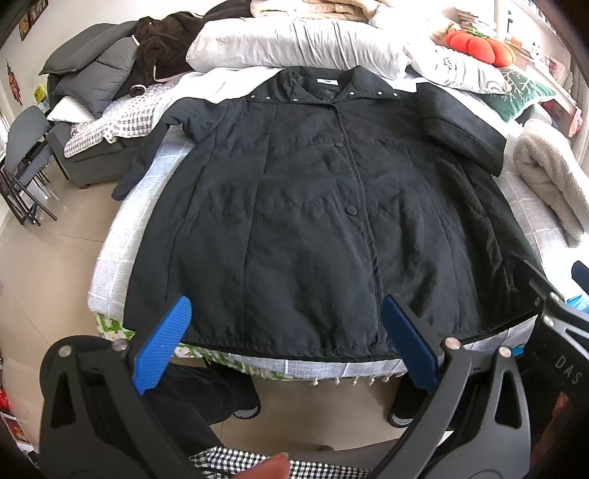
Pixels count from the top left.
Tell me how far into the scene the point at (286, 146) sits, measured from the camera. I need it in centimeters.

36.7 centimeters

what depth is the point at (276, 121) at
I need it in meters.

0.427 meters

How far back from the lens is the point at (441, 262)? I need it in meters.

0.200 meters

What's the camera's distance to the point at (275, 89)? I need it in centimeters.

47.3 centimeters

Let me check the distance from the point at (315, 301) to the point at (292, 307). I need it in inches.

0.9 inches

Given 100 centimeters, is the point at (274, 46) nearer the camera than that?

yes

